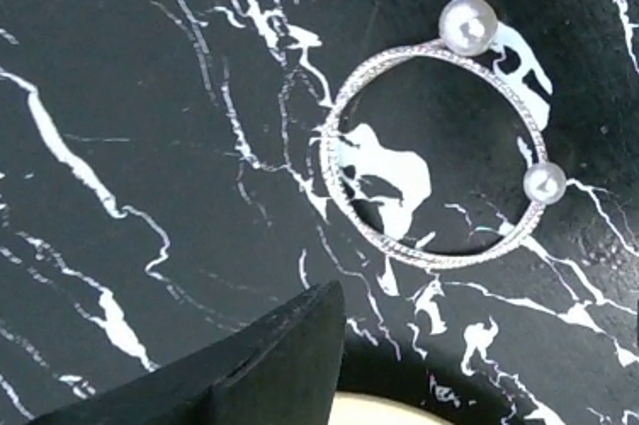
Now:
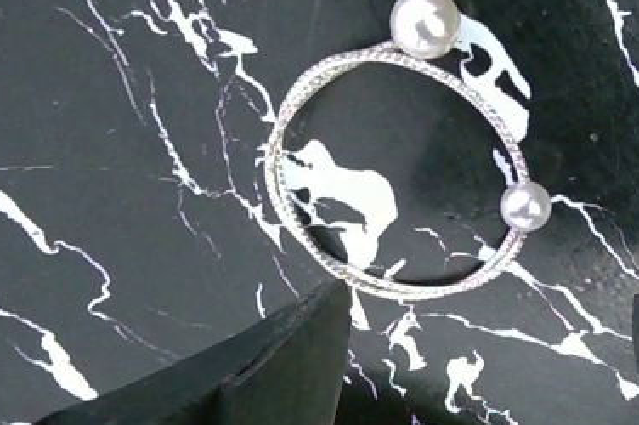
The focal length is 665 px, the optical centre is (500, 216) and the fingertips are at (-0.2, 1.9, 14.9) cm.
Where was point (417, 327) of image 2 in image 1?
[441, 294]
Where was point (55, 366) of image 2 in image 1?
[109, 322]
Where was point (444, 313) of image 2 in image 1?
[465, 282]
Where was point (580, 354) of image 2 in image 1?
[583, 323]
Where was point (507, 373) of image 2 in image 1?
[518, 339]
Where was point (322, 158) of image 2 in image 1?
[369, 140]
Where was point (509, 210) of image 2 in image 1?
[530, 186]
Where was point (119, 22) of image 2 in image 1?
[204, 16]
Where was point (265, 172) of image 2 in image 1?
[320, 150]
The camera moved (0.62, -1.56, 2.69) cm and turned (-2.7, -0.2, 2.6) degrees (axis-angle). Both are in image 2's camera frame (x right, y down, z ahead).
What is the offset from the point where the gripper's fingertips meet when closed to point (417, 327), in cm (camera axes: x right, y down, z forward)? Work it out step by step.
In image 1: (441, 294)
Lens distortion: small
Corrected for the turn = (441, 294) rotated by (2.7, 0.2, -2.6) degrees = (446, 265)
Disparity in y = 265 - 327 = -62 px
Pixels from centre = 265 - 216 = 49 px
Depth = (focal length * move down - pixels from centre * move ahead) / disparity = (665 * (-1.56) - 49 * 2.69) / (-62) = (-1037.4 - 131.81) / (-62) = -1169.21 / (-62) = 18.9 cm
Right of the camera = (x - centre x) * depth / focal length = (417 - 500) * 18.9 / 665 = -2.4 cm
Down from the camera = (y - centre y) * depth / focal length = (327 - 216) * 18.9 / 665 = 3.2 cm
Offset = (right, down, depth) - fingertips = (-2.4, 3.2, 18.9) - (-0.2, 1.9, 14.9) = (-2.2, 1.3, 4.0) cm
Would the fingertips close on that exact spot? no
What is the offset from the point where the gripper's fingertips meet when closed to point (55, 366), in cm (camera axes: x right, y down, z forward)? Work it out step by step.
In image 1: (109, 322)
Lens distortion: small
Corrected for the turn = (109, 322) rotated by (2.7, 0.2, -2.6) degrees = (119, 307)
Disparity in x = 119 - 55 = 64 px
Pixels from centre = 119 - 500 = -381 px
Depth = (focal length * move right - pixels from centre * move ahead) / disparity = (665 * 0.62 - (-381) * 2.69) / 64 = (412.3 - (-1024.89)) / 64 = 1437.19 / 64 = 22.5 cm
Right of the camera ≈ -15.2 cm
Down from the camera ≈ 5.1 cm
Offset = (right, down, depth) - fingertips = (-15.2, 5.1, 22.5) - (-0.2, 1.9, 14.9) = (-15.0, 3.2, 7.6) cm
Would the fingertips close on that exact spot? no
